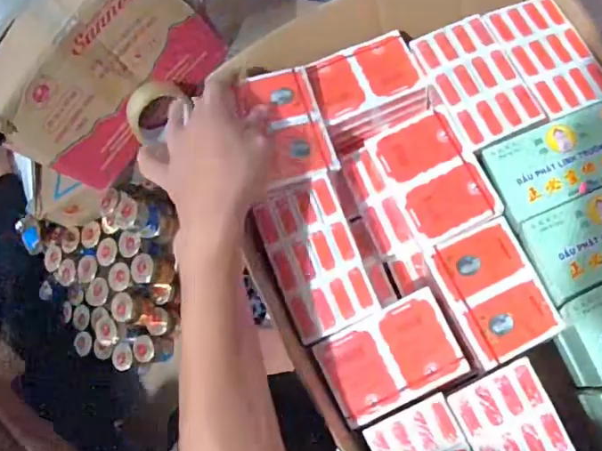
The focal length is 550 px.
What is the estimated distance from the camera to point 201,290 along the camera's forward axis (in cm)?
36.1

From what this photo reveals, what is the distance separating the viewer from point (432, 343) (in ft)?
1.39

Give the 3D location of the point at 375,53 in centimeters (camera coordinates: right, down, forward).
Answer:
(6.3, -17.1, 52.6)

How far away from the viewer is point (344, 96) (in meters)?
0.52

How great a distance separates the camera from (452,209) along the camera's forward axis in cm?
44.0

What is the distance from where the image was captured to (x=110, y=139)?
0.80 m

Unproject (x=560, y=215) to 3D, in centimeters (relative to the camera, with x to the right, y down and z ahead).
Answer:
(20.6, -1.2, 40.7)

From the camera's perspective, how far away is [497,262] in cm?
43.1

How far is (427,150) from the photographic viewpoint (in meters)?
0.46

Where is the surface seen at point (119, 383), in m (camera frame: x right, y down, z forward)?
(-0.345, 0.257, 0.932)

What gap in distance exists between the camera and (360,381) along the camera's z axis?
0.43 m

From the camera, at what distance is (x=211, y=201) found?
1.278 ft
